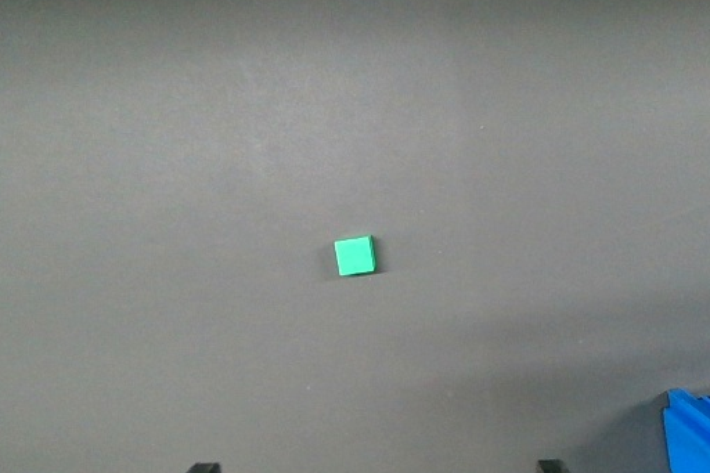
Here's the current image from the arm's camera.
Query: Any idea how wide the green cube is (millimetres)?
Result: Around 39 millimeters.
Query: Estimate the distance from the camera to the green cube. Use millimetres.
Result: Around 543 millimeters.
